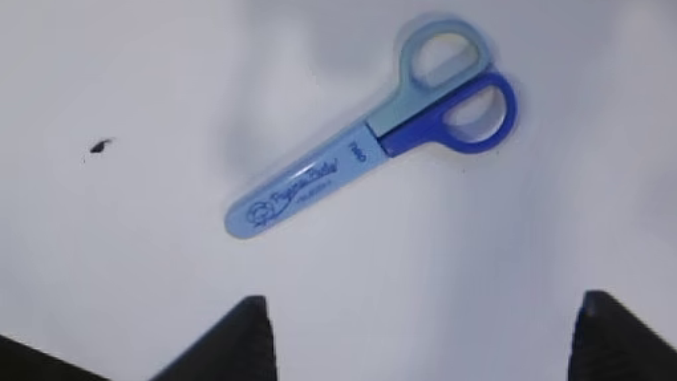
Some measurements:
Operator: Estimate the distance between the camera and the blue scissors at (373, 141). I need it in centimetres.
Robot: 24.5
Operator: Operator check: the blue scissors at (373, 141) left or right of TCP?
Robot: left
